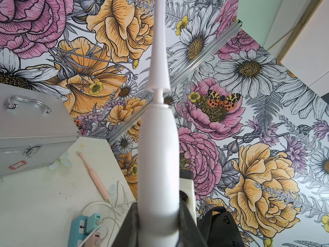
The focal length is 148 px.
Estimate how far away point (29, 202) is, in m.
0.401
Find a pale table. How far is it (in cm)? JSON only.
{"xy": [21, 216], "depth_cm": 37.1}
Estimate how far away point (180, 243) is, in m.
0.078
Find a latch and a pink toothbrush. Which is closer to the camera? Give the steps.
Latch: pixel (31, 150), depth: about 36.6 cm
Pink toothbrush: pixel (93, 175), depth: about 62.6 cm
Compare the depths: 36.6 < 62.6
Answer: latch
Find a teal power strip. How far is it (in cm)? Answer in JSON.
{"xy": [75, 237], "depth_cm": 41.0}
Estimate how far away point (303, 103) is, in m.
0.637
